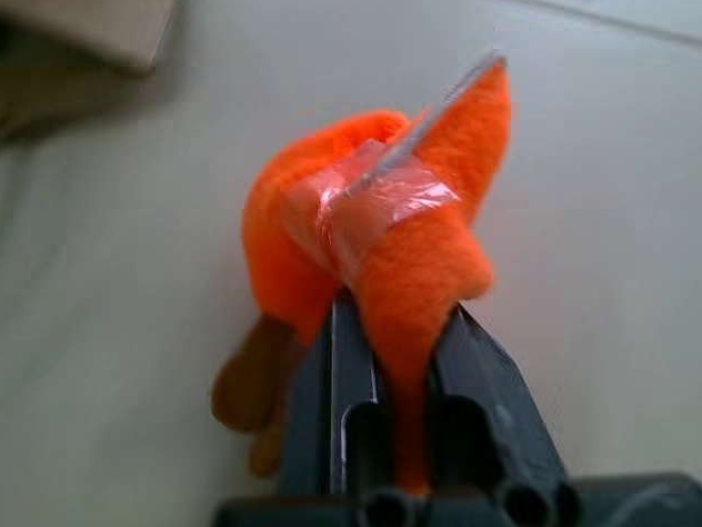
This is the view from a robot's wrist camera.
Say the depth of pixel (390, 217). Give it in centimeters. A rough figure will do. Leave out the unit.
7
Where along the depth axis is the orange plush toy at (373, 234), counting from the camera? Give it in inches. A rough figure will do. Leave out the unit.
3
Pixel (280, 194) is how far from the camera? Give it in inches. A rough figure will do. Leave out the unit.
4
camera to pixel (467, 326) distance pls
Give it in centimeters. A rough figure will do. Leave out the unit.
7
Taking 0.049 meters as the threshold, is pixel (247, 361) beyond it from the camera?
Yes
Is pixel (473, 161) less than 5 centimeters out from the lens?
No
